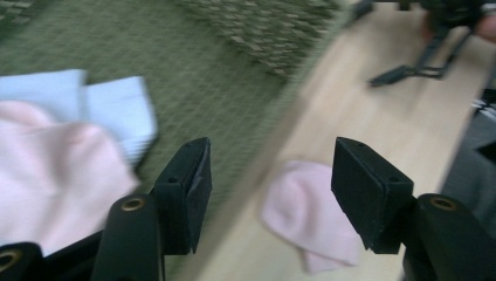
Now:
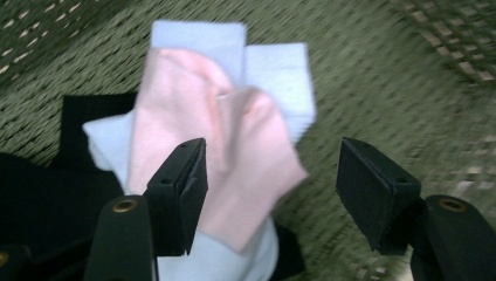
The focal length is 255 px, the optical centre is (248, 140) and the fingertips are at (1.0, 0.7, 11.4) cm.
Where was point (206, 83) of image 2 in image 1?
[19, 125]
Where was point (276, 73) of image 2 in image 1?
[116, 104]
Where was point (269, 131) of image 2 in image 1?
[102, 154]
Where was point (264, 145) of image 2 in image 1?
[98, 166]
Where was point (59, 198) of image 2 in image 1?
out of view
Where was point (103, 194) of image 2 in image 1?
out of view
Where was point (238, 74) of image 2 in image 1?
[74, 112]
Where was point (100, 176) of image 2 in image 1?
out of view
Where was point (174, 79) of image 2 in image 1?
out of view
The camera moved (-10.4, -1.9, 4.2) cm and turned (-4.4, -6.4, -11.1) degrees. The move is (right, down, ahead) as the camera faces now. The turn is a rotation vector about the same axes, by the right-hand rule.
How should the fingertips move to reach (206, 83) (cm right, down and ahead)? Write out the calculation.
Same point in image 1: (19, 125)
Lens distortion: small
With the camera's turn undone = (19, 125) rotated by (4.4, 6.4, 11.1) degrees = (71, 69)
Disparity in x = 71 - 206 = -135 px
Pixels from centre = 71 - 248 = -177 px
Depth = (focal length * move right - pixels from centre * move ahead) / disparity = (255 * (-10.4) - (-177) * 4.2) / (-135) = (-2652 - (-743.4)) / (-135) = -1908.6 / (-135) = 14.1 cm
Right of the camera = (x - centre x) * depth / focal length = (206 - 248) * 14.1 / 255 = -2.3 cm
Down from the camera = (y - centre y) * depth / focal length = (83 - 140) * 14.1 / 255 = -3.2 cm
From the fingertips = (right, down, depth) - fingertips = (-2.3, -3.2, 14.1) - (1.0, 0.7, 11.4) = (-3.3, -3.9, 2.7) cm
Between the fingers? no
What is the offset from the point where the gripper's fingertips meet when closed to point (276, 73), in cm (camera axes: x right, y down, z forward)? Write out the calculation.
Same point in image 1: (116, 104)
Lens distortion: small
With the camera's turn undone = (116, 104) rotated by (4.4, 6.4, 11.1) degrees = (159, 65)
Disparity in x = 159 - 276 = -117 px
Pixels from centre = 159 - 248 = -89 px
Depth = (focal length * move right - pixels from centre * move ahead) / disparity = (255 * (-10.4) - (-89) * 4.2) / (-117) = (-2652 - (-373.8)) / (-117) = -2278.2 / (-117) = 19.5 cm
Right of the camera = (x - centre x) * depth / focal length = (276 - 248) * 19.5 / 255 = 2.1 cm
Down from the camera = (y - centre y) * depth / focal length = (73 - 140) * 19.5 / 255 = -5.1 cm
From the fingertips = (right, down, depth) - fingertips = (2.1, -5.1, 19.5) - (1.0, 0.7, 11.4) = (1.1, -5.8, 8.1) cm
Between the fingers? no
